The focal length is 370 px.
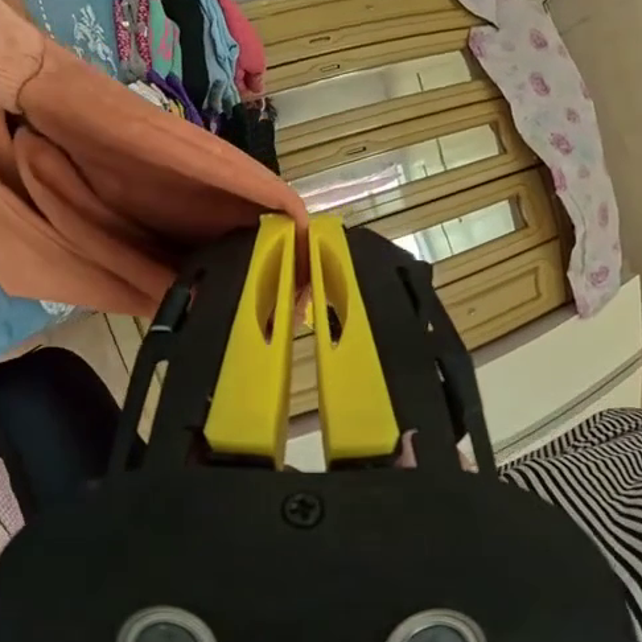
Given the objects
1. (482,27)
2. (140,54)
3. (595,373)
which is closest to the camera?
(140,54)

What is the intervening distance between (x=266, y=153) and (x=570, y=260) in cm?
235.5

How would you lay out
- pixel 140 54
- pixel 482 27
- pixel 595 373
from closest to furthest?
pixel 140 54 < pixel 482 27 < pixel 595 373

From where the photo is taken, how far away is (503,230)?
8.035 ft

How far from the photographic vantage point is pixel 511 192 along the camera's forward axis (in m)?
2.352

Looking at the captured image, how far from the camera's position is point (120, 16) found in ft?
3.548

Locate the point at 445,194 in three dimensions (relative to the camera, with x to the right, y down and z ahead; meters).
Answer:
(0.841, -0.802, 2.286)

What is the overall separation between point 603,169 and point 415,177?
5.245 feet

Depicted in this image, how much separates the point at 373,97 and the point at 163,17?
54.87 inches

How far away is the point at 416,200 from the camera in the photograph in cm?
226.2

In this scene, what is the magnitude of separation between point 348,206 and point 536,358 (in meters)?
1.873

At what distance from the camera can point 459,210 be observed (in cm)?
233.2

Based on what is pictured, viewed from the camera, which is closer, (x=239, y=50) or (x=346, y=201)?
(x=239, y=50)

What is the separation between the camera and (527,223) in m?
2.426

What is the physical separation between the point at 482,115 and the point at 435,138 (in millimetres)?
420

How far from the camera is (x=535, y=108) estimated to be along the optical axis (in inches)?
82.64

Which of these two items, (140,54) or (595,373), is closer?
(140,54)

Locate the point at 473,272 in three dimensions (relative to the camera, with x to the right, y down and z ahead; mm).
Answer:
(1060, -298, 2454)

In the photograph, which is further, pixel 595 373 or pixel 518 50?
pixel 595 373

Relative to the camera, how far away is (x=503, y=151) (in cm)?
225.8

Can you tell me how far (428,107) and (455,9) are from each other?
817 mm

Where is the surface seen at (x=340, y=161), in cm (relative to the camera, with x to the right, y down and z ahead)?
(12.5, -95.5, 210.7)

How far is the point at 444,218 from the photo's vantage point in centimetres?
233.3
